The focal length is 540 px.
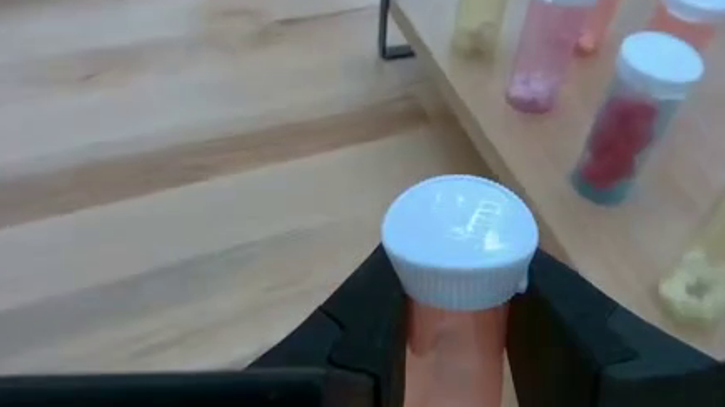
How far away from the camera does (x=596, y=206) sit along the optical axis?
0.205 m

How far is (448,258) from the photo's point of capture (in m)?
0.083

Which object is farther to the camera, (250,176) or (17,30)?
(17,30)

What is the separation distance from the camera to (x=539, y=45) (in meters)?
0.216

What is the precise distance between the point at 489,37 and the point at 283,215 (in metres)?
0.132

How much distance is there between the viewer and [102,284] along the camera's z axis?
231 millimetres

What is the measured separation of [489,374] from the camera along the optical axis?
0.096 meters

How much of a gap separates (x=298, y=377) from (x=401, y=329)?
0.054m

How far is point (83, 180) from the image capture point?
10.52 inches

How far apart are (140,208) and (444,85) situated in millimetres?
155

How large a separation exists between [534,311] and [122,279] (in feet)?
0.649

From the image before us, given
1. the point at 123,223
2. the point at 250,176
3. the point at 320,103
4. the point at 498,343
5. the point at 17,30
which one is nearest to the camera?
the point at 498,343

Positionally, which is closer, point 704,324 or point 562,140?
point 704,324

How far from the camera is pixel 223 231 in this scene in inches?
9.82

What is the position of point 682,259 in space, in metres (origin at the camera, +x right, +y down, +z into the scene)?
(0.105, 0.019, 0.171)

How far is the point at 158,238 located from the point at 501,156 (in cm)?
15.4

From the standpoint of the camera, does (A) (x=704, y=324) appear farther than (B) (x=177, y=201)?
No

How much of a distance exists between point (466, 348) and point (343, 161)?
19.6 cm

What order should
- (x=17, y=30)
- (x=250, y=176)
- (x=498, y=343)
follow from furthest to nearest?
(x=17, y=30) → (x=250, y=176) → (x=498, y=343)

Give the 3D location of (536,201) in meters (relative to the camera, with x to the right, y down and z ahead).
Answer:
(0.068, -0.001, 0.206)

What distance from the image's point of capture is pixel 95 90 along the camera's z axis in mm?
310

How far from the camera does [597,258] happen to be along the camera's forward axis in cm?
18.8

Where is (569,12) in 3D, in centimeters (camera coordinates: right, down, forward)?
(8.0, -7.4, 20.0)
